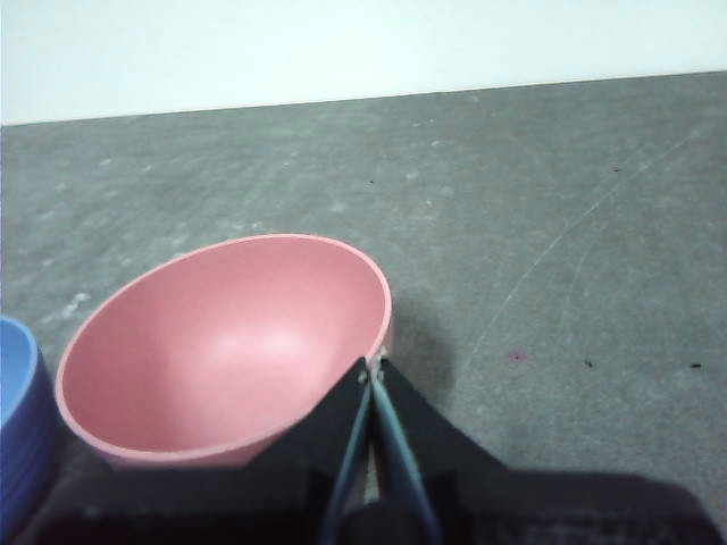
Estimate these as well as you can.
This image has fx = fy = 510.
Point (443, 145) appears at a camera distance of 55.8 centimetres.
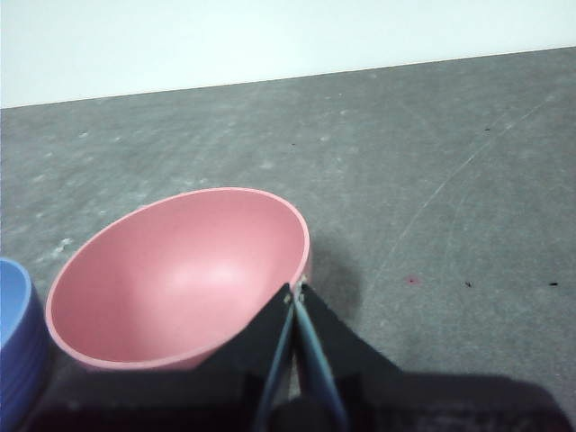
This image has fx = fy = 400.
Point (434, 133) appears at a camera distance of 47.0 centimetres.
